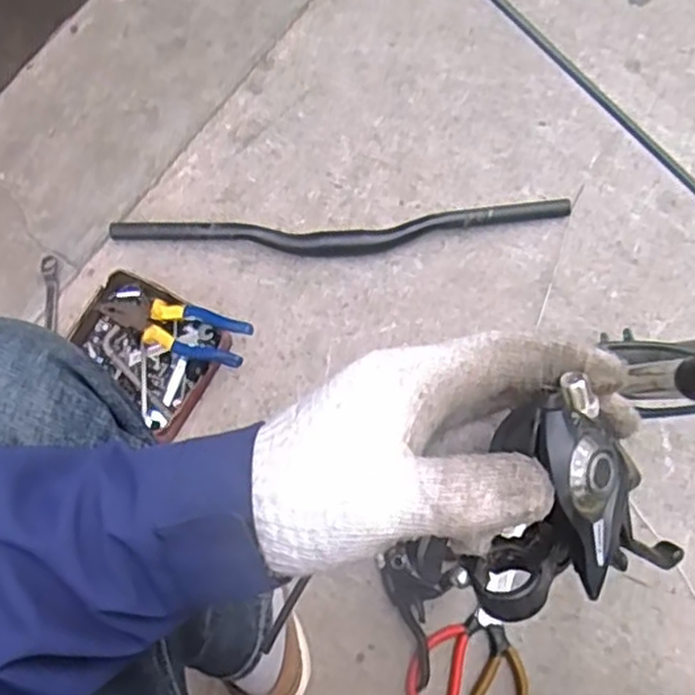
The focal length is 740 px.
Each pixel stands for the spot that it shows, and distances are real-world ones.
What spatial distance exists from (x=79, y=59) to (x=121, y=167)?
177mm

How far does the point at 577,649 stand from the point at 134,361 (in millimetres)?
576

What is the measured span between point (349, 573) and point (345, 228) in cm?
40.2

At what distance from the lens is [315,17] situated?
973 mm

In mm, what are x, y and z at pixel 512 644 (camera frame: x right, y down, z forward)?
(173, 312, 776)

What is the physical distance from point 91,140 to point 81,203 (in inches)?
3.58

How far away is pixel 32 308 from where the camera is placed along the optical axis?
0.89 metres

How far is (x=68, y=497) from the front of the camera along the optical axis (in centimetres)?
29.6

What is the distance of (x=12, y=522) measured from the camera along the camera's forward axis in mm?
288

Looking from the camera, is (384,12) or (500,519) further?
(384,12)

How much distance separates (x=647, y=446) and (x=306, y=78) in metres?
0.61

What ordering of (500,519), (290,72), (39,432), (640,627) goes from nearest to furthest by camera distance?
(500,519), (39,432), (640,627), (290,72)

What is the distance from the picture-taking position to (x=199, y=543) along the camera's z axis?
280mm

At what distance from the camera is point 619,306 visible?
870 mm

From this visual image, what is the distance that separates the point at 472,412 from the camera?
32.0cm

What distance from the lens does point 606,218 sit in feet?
2.96

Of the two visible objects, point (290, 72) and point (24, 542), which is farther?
point (290, 72)

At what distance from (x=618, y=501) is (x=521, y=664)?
21.62 inches

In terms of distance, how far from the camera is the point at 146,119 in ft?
3.09

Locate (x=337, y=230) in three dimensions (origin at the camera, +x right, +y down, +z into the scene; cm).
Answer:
(-1.2, -14.2, 89.1)

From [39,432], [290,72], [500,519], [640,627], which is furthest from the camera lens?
[290,72]

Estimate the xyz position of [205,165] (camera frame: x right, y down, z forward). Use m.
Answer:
(-0.178, -0.227, 0.924)

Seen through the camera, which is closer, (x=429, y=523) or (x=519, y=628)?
(x=429, y=523)
